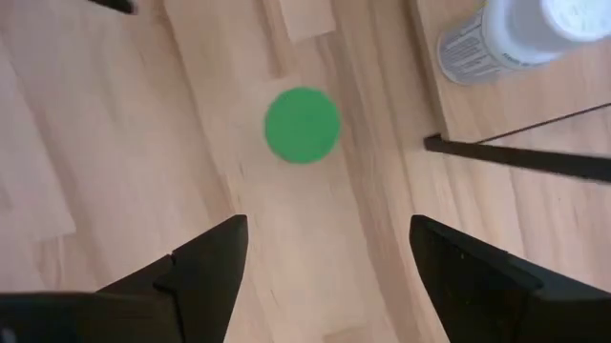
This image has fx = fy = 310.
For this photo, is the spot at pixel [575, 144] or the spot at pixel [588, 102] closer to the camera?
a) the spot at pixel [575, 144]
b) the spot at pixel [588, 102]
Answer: b) the spot at pixel [588, 102]
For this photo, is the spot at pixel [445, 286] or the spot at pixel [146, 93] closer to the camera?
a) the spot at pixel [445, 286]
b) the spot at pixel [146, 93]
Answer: a) the spot at pixel [445, 286]
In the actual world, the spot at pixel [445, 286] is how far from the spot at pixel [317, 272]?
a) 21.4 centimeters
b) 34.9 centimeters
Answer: a) 21.4 centimeters
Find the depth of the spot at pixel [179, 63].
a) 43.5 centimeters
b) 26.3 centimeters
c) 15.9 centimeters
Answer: b) 26.3 centimeters
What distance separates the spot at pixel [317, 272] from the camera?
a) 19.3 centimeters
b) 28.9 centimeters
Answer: b) 28.9 centimeters
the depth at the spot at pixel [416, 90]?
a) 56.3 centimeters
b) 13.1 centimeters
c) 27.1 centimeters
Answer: c) 27.1 centimeters
